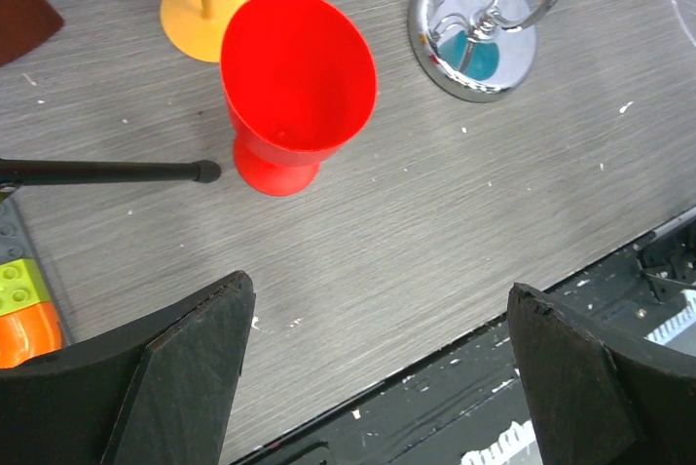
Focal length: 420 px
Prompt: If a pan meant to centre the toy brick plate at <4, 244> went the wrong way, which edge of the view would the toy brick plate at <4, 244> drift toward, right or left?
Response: left

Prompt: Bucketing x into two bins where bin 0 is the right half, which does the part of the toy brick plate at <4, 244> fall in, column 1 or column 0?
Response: column 1

